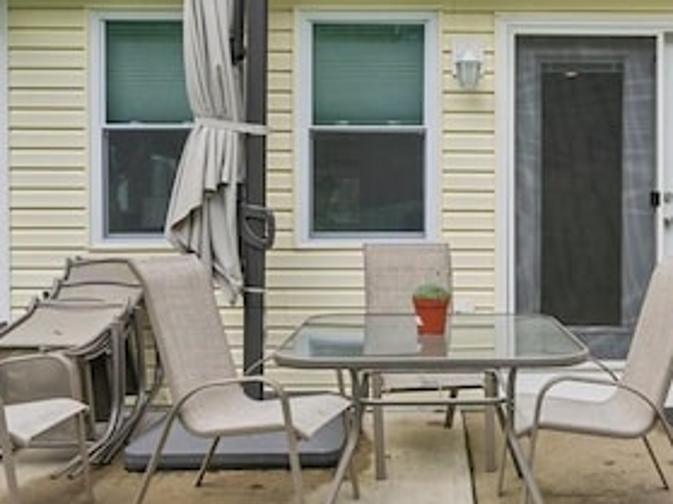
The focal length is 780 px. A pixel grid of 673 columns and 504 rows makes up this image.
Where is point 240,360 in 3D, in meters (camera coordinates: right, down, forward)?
(-0.56, 0.66, 4.90)

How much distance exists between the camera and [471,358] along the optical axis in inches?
104

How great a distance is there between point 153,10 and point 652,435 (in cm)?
374

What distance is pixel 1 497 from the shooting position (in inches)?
136

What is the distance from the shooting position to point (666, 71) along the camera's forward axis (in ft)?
14.9

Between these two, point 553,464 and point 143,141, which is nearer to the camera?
point 553,464

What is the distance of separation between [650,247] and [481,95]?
140 cm

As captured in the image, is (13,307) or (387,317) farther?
(13,307)

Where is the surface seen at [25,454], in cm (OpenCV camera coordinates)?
(-149, 98, 407)

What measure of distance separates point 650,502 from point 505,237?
195 cm

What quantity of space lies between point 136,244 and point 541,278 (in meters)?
2.48

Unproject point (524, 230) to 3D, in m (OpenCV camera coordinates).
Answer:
(1.18, -0.14, 4.71)

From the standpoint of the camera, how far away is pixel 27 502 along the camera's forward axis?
11.2 ft

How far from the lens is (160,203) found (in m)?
4.88

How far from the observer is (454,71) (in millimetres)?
4575

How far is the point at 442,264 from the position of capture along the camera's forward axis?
413cm

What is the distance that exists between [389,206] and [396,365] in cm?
222

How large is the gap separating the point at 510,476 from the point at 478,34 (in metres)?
2.58

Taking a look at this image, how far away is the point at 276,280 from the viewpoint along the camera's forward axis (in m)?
4.81

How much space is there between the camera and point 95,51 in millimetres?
4818
